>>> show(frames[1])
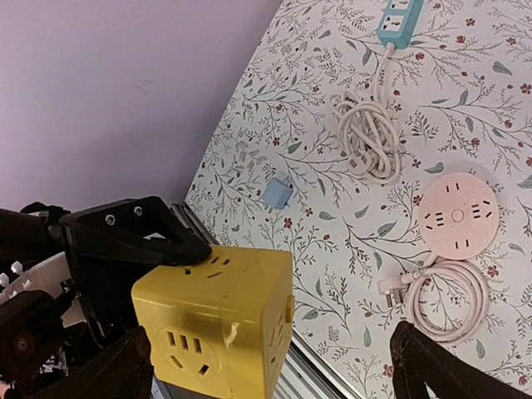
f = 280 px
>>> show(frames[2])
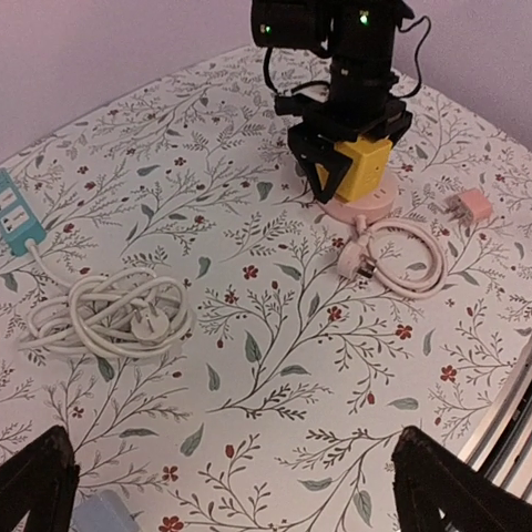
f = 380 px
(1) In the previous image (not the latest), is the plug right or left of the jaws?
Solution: right
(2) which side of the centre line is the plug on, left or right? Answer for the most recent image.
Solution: left
